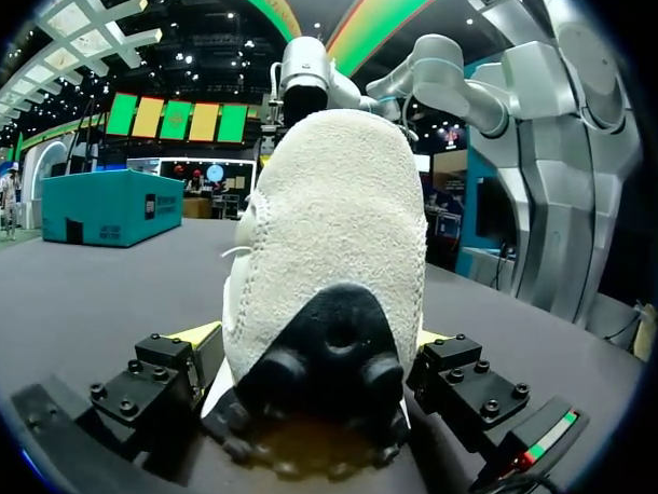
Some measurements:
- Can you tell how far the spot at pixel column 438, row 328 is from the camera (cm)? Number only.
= 18.5
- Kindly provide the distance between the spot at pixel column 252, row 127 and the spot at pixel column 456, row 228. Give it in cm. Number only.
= 504.5
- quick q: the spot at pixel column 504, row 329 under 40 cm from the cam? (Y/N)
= Y.
